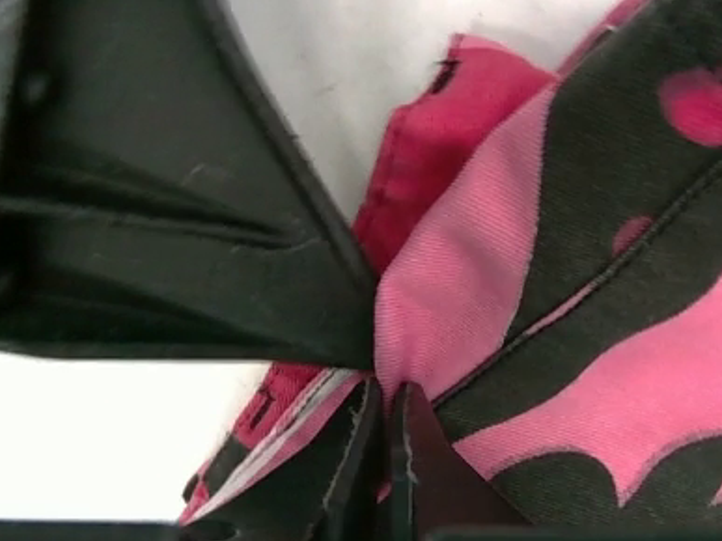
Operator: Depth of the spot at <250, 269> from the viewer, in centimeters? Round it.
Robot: About 14 centimeters.
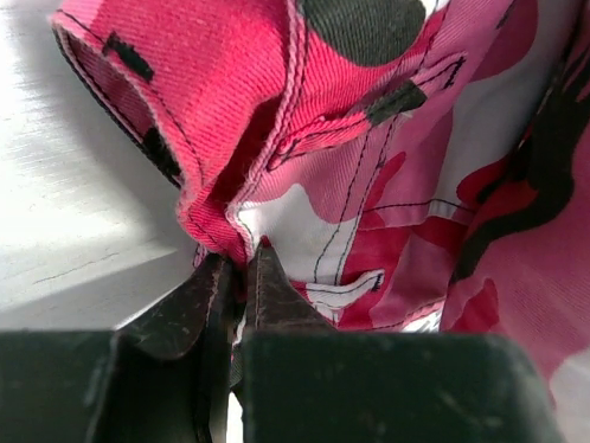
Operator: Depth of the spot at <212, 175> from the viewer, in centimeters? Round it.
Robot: About 8 centimeters.
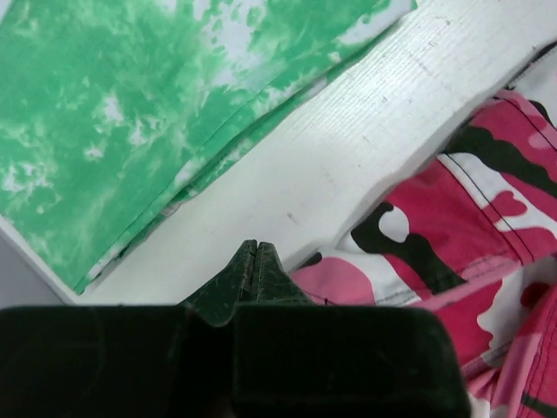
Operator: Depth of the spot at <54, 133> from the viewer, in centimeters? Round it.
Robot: About 26 centimeters.
